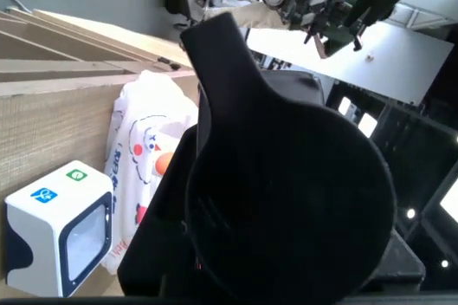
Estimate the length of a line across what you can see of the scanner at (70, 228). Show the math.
Physical span: about 11.0 cm
Opposite edges: (3, 228), (111, 228)
Span in pixels = 111 - 3 = 108 px
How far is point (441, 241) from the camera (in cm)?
296.3
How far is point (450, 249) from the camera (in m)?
2.84
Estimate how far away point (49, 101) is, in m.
0.26
